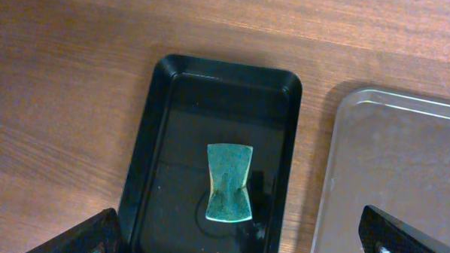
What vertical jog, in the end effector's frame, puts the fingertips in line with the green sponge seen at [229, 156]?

down by 8.1cm

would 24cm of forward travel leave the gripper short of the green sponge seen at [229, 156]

no

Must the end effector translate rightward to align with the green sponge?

no

